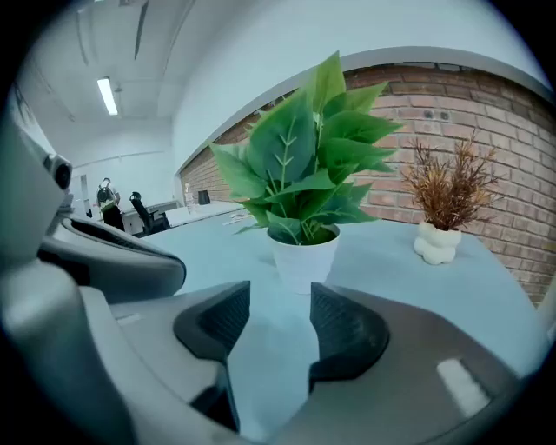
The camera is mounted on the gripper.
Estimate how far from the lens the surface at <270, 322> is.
About 5.4 in.
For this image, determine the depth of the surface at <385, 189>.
About 17.1 in.
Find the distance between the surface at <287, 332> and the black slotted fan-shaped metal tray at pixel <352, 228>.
This photo doesn't show any black slotted fan-shaped metal tray.
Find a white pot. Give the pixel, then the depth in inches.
<302, 256>, 6.0 in
